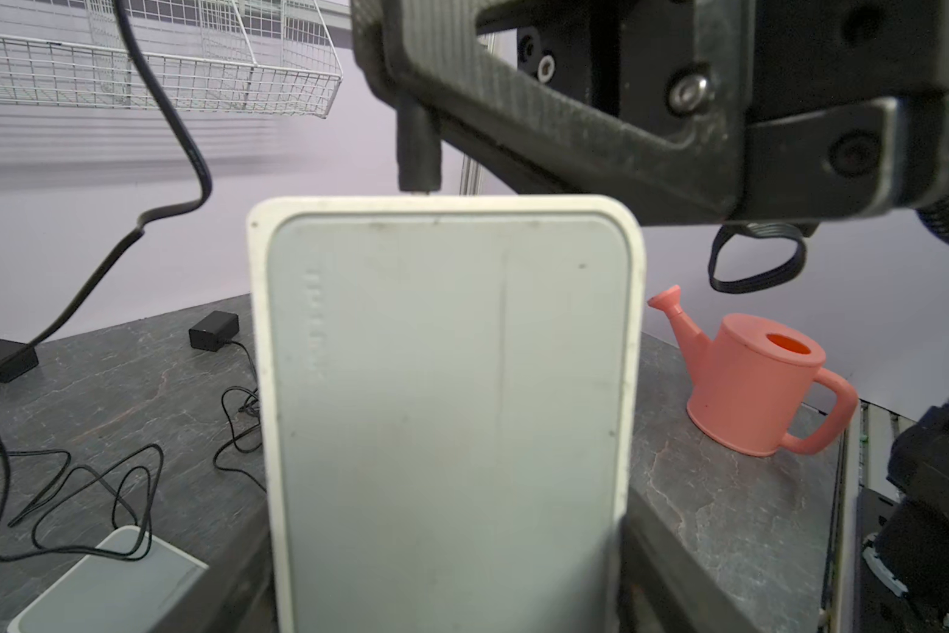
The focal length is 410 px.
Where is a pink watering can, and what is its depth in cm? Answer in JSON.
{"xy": [753, 371], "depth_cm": 42.8}
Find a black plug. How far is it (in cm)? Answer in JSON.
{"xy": [218, 328], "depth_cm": 50.8}
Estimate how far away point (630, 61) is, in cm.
9.6
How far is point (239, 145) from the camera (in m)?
0.611
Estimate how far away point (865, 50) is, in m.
0.076
